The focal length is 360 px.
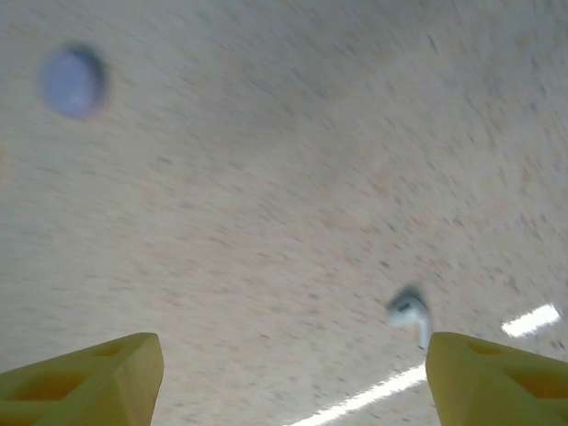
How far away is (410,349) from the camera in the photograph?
0.219 meters

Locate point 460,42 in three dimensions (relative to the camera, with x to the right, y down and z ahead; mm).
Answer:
(100, -96, 202)

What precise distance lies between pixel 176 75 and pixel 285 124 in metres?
0.090

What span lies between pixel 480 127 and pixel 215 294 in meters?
0.200

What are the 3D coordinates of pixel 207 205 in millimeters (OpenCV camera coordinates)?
(-54, -5, 255)

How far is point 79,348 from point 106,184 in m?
0.139

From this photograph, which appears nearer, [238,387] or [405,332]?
[405,332]

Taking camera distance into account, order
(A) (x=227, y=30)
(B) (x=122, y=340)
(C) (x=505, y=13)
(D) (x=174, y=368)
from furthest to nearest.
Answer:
(D) (x=174, y=368) > (A) (x=227, y=30) > (C) (x=505, y=13) > (B) (x=122, y=340)

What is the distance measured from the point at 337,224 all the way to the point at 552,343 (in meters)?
0.137

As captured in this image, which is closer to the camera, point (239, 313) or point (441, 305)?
point (441, 305)

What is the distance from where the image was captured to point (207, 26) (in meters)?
0.247

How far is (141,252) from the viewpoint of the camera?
27.3 cm

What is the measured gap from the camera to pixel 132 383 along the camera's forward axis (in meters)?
0.079

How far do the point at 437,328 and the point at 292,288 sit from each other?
92mm

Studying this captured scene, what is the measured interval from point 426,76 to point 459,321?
14.5cm

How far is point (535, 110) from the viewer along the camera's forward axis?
19.3cm

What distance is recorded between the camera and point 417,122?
211 millimetres

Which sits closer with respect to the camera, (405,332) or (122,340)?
(122,340)

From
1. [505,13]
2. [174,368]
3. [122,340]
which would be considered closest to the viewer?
[122,340]

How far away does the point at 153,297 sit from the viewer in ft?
0.894

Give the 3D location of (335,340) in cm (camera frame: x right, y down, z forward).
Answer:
(3.4, 8.3, 23.2)

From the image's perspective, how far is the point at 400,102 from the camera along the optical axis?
0.213 m

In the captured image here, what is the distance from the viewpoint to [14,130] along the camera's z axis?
304 mm
